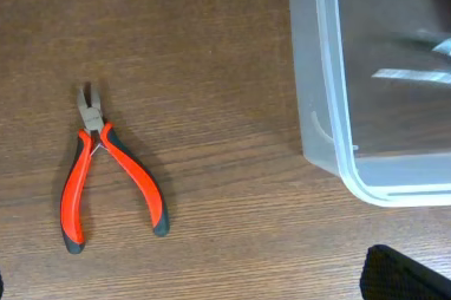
How far apart sideways are the gripper tips and the container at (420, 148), and in what direction?
Roughly 6.3in right for the container.

How much approach distance remains between the fingertips and the container?
6.2in along the approach axis.

